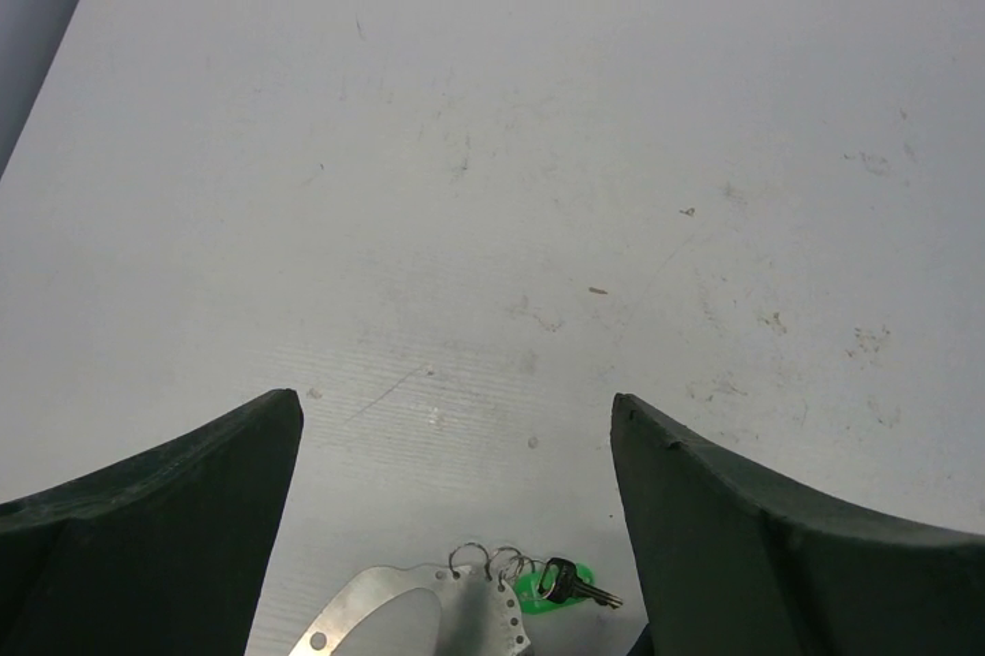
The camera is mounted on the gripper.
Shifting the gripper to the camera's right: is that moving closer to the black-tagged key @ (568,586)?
yes
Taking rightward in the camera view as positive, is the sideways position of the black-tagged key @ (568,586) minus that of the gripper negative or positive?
positive
